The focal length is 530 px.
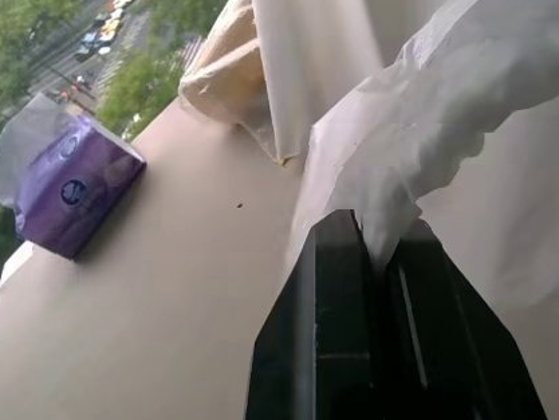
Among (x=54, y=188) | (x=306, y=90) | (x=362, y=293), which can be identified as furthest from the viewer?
(x=54, y=188)

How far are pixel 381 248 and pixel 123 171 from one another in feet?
1.526

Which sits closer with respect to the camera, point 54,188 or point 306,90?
point 306,90

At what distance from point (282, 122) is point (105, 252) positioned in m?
0.240

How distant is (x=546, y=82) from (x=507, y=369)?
3.8cm

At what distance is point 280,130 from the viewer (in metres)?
0.292

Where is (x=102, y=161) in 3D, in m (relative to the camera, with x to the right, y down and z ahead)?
(-0.163, -0.045, 0.501)

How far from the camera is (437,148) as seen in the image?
0.247 feet

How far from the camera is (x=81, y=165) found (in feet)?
1.631

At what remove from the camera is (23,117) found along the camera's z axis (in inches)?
21.30

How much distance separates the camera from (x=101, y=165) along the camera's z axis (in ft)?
1.644

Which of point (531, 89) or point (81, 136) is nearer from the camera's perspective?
point (531, 89)

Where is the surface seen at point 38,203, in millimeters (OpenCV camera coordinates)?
(-219, -6, 497)

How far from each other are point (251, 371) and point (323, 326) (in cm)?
1.0

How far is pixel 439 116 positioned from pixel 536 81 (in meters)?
0.014

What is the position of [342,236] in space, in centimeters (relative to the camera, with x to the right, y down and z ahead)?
(0.9, 0.4, 7.4)

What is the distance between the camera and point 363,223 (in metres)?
0.077

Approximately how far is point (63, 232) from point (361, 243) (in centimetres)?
48.2

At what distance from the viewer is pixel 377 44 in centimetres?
26.8

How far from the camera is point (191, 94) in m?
0.351

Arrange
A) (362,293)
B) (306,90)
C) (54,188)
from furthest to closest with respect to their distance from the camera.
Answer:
(54,188), (306,90), (362,293)

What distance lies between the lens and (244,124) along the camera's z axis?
34.7 cm
